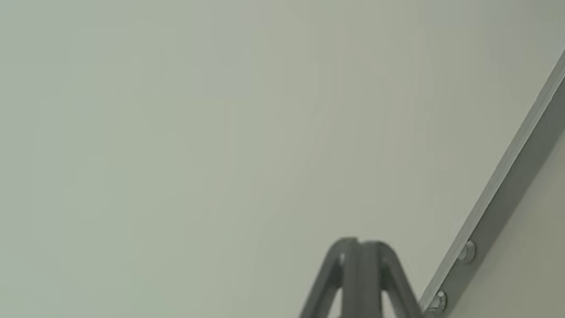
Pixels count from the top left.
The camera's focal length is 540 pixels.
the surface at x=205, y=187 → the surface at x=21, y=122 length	219 millimeters.
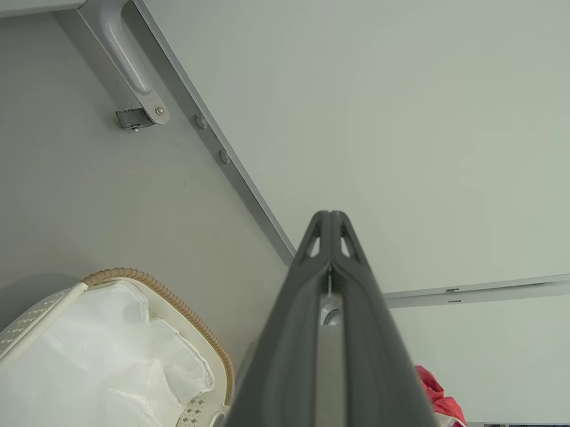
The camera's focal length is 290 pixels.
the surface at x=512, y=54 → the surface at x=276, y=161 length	500 millimeters.
